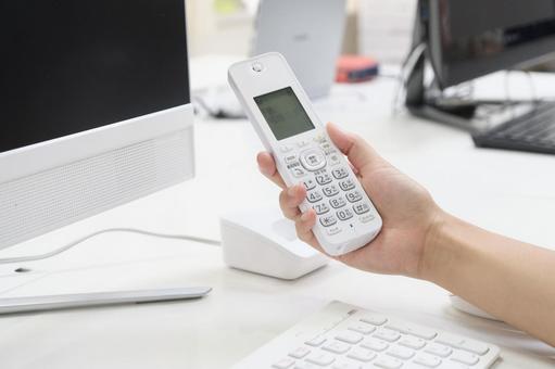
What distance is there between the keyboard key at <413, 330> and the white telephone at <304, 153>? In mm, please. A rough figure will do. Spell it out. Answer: One hundred sixty millimetres.
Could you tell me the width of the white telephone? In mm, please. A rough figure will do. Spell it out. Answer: Forty-three millimetres.
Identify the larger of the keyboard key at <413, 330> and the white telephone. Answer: The white telephone.
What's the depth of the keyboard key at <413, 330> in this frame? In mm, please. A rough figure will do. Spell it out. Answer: Seven hundred forty-nine millimetres.
